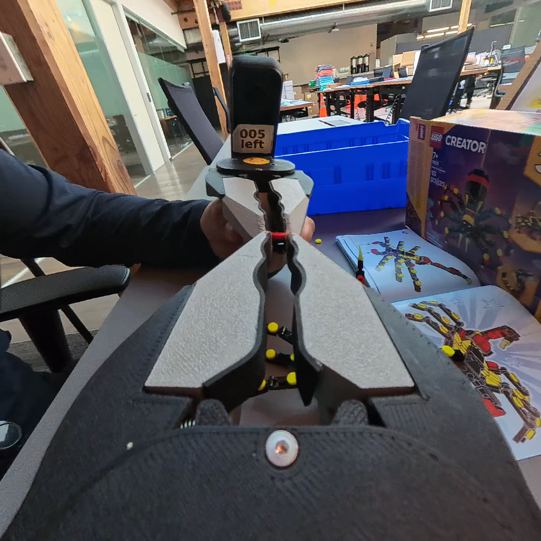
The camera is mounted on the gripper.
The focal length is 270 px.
The scene depth at the blue plastic bin seen at (346, 164) is 387 millimetres.
Out of the point at (359, 198) and the purple-and-yellow cardboard set box seen at (504, 203), the one further from the camera is the point at (359, 198).
Of the point at (104, 74) and the point at (59, 384), nearest the camera position is the point at (59, 384).
Looking through the camera, the point at (389, 77) is about 4507 millimetres away.
Comparing the point at (129, 53) with the point at (287, 200), the nearer to the camera is the point at (287, 200).
